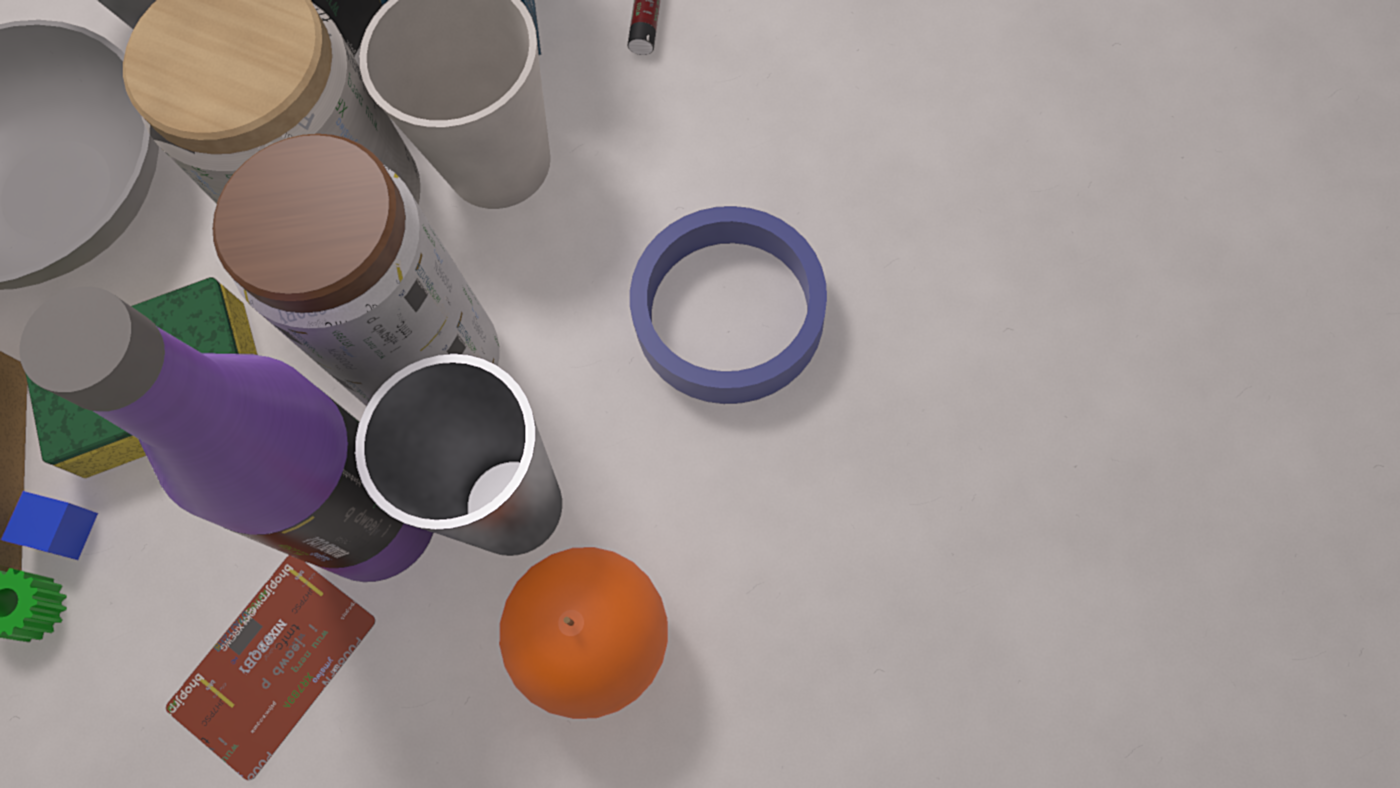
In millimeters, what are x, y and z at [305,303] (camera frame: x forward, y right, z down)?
(376, -137, -31)

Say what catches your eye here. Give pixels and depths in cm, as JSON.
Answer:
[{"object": "gear", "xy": [28, 605], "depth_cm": 47.8}, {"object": "cup", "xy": [461, 80], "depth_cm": 53.6}]

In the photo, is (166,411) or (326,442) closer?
(166,411)

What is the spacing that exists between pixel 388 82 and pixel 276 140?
7.2 cm

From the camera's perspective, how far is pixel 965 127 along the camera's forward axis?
1.811 feet

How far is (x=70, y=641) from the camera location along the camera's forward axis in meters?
0.49

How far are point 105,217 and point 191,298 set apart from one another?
2.19 inches

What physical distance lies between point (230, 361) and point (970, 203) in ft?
1.16

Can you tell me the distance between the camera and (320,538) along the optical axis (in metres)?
0.41

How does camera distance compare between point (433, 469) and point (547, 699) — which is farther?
point (433, 469)

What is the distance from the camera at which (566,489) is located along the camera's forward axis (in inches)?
19.83

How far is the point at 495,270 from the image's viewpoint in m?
0.54

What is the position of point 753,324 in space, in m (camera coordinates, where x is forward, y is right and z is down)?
(0.524, 0.026, -0.034)

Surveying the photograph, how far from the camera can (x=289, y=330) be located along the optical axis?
0.40 meters

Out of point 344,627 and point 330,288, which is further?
point 344,627

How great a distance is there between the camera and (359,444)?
396 mm

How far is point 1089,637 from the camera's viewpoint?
1.541 ft

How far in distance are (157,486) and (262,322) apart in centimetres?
9.3
